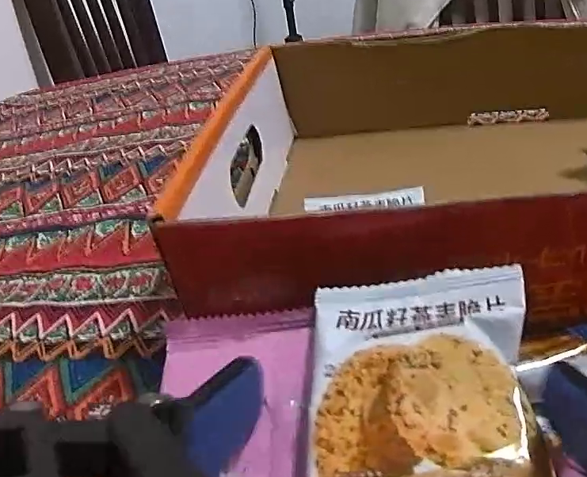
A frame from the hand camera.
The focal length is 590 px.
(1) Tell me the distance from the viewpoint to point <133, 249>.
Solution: 0.34 meters
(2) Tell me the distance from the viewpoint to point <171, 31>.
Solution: 1.32 meters
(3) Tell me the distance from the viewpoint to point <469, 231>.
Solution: 0.19 meters
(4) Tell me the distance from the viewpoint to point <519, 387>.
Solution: 0.14 meters
